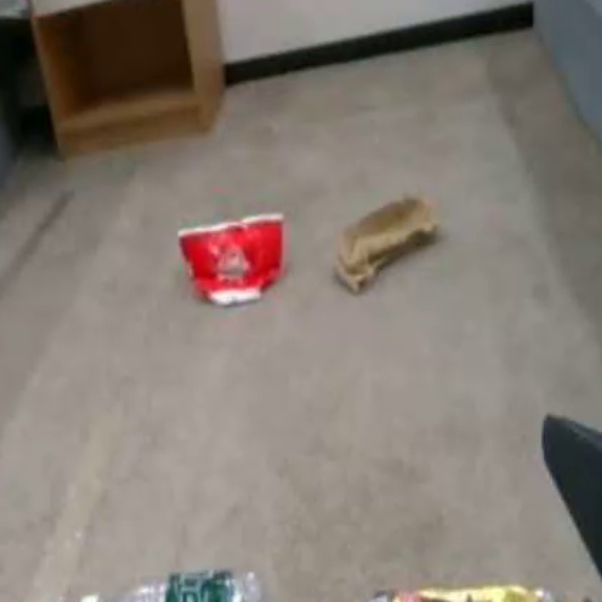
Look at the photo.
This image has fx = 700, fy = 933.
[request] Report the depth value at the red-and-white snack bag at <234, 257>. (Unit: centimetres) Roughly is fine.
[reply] 110
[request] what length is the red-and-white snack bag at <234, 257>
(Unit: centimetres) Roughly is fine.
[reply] 15
